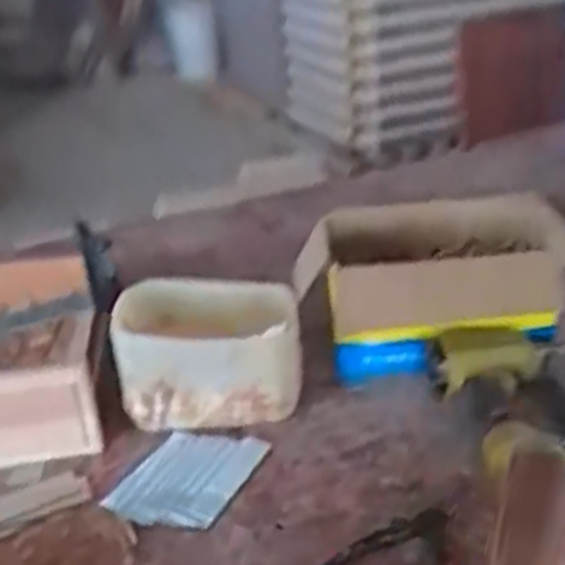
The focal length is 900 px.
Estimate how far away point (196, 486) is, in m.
0.836
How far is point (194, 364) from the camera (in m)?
0.856
